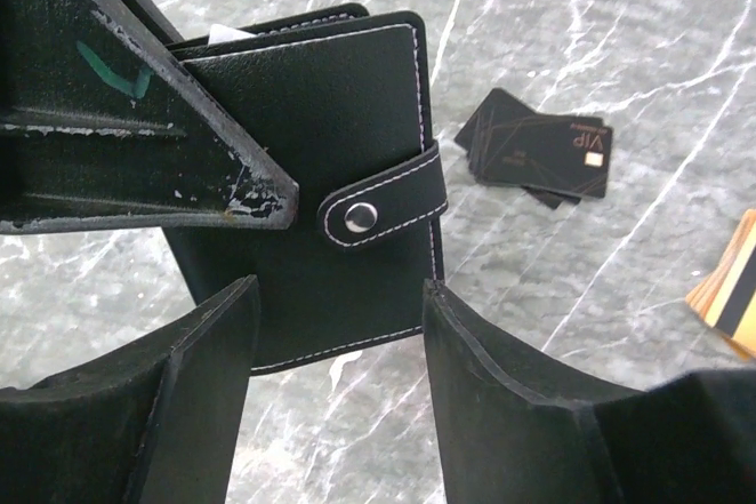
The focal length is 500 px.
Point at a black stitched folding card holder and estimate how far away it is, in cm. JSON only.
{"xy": [318, 84], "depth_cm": 12.9}
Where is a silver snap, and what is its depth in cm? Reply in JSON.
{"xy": [362, 213], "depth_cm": 14.3}
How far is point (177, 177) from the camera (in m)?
0.128
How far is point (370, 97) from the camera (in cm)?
13.4
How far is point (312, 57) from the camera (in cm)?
12.6
